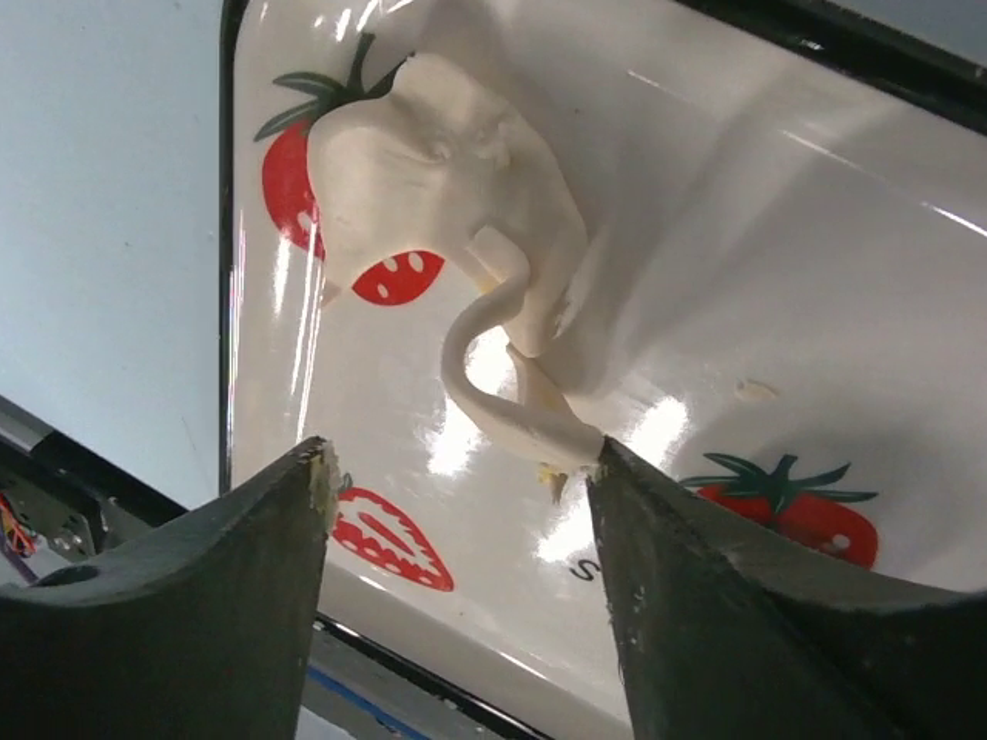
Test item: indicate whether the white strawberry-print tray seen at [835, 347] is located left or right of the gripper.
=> right
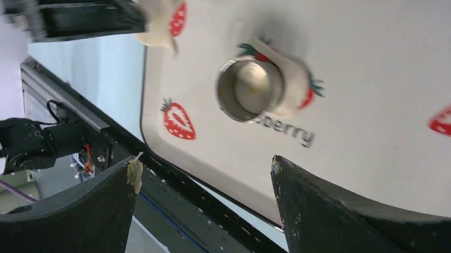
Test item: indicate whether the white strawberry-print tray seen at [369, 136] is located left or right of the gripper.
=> right
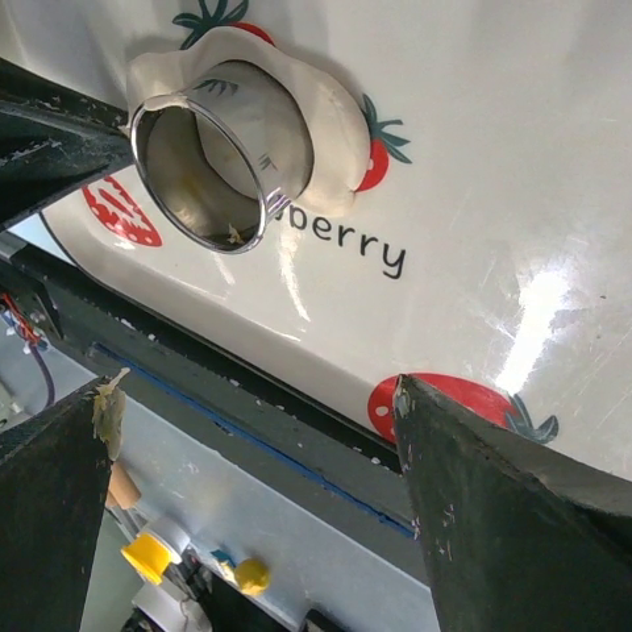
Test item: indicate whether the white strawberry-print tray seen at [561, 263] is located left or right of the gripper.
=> right
